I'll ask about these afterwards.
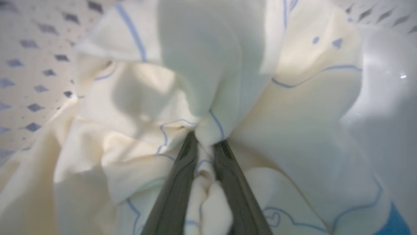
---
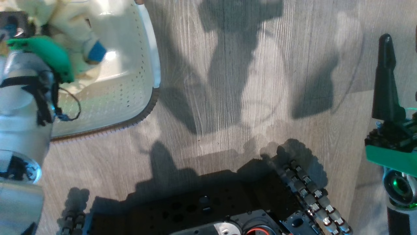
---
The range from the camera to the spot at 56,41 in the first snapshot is 9.6 cm.
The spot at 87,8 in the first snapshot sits 8.6 cm from the camera.
